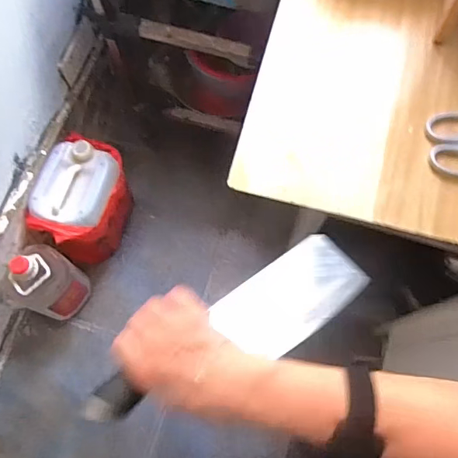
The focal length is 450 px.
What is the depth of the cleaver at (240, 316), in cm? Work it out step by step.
Edges: (91, 421), (338, 246)
True size ≈ 28.9 cm
Size in pixels = √((338 − 91)² + (421 − 246)²) = 303 px
Depth = focal length × true size ÷ size in pixels = 450 × 28.9 ÷ 303 = 42.9 cm
